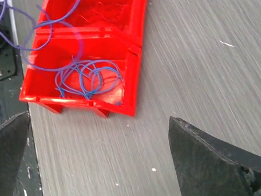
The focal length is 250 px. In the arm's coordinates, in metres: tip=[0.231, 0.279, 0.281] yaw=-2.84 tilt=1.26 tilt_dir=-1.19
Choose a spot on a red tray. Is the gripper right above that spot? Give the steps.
Red tray: at (134, 38)
Where the gripper would land: (142, 163)
Offset right in the image ≈ 0.004 m
Offset up in the image ≈ 0.197 m
Image right, in the arm's axes = (cos(yaw), sin(yaw)) = (cos(-2.84), sin(-2.84)) = (-0.955, -0.297)
Image up, in the arm's axes = (-sin(yaw), cos(yaw)) = (0.297, -0.955)
Move = offset right * image right + offset up * image up = 0.004 * (-0.955, -0.297) + 0.197 * (0.297, -0.955) = (0.055, -0.189) m
Target = tip + move = (0.231, 0.279) + (0.055, -0.189) = (0.286, 0.090) m
Distance to move = sqrt(0.055^2 + (-0.189)^2) = 0.197 m
Lined up (within 0.02 m)? 0.197 >= 0.02, so no
